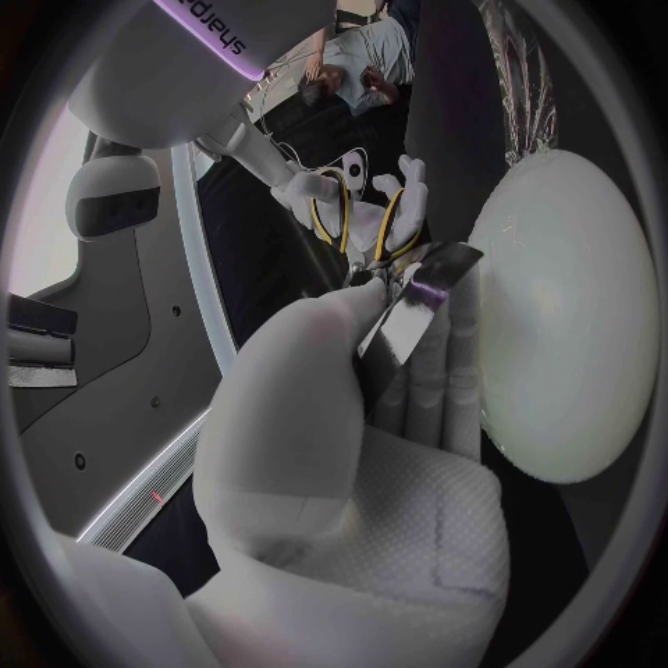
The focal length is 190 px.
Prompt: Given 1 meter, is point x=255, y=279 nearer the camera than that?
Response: Nope.

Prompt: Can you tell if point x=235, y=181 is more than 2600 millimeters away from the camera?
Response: Nope.

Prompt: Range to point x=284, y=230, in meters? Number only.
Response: 1.307

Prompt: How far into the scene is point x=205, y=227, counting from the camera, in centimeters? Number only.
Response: 144.4

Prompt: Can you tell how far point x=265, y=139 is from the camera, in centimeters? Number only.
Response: 34.9

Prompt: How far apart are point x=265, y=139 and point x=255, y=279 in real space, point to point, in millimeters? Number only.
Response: 1233

